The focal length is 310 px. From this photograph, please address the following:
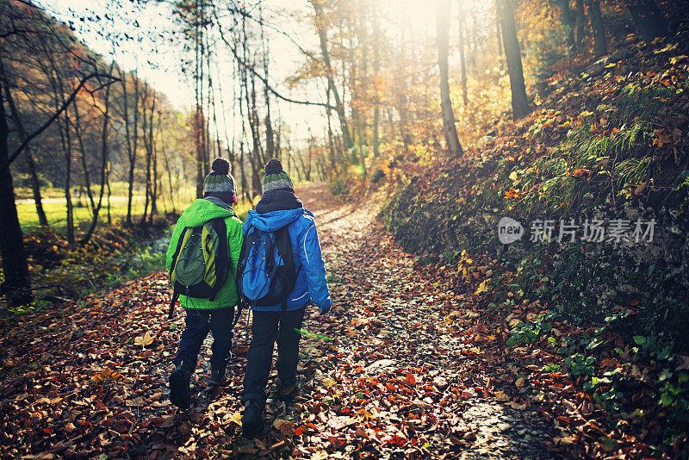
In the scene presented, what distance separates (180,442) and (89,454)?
78 cm

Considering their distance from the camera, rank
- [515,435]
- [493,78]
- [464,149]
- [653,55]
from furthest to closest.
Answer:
[493,78] > [464,149] > [653,55] > [515,435]

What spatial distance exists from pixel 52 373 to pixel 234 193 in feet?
11.5

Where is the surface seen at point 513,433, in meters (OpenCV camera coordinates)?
(1.62, 1.95, 2.99)

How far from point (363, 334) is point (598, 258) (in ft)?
11.7

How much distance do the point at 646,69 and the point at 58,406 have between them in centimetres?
1089

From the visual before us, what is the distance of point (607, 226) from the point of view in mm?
4402

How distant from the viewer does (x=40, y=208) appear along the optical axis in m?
12.5

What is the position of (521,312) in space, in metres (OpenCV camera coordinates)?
(2.69, 1.25, 4.74)

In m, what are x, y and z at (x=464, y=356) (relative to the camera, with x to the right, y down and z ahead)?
(1.66, 1.74, 4.31)

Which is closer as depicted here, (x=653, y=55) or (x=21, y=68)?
(x=653, y=55)

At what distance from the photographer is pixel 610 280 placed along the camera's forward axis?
159 inches

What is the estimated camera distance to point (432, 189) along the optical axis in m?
9.97

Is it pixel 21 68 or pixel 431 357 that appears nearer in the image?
pixel 431 357

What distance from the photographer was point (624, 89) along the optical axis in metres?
5.85

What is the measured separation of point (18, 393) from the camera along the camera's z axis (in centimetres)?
379

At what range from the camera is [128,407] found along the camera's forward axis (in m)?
3.55

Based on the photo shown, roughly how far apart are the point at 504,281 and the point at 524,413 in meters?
2.62

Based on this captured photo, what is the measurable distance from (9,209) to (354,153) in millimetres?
17623

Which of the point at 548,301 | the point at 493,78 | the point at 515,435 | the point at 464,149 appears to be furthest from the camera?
the point at 493,78

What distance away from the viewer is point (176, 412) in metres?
3.47

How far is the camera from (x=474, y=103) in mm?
13609

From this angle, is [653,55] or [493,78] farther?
[493,78]
